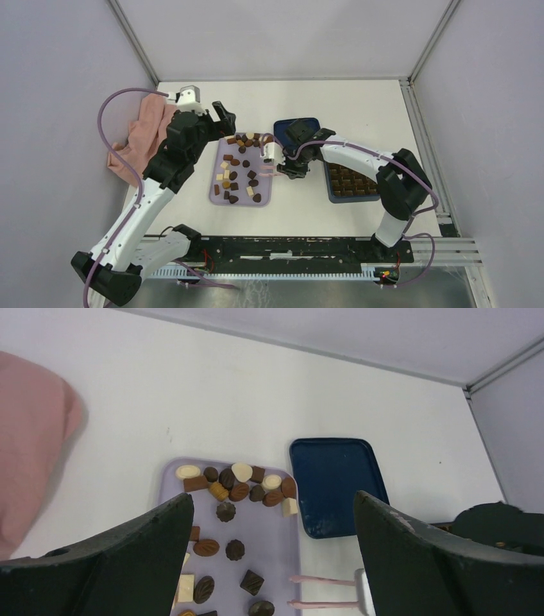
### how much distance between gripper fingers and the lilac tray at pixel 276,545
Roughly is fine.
approx 31 cm

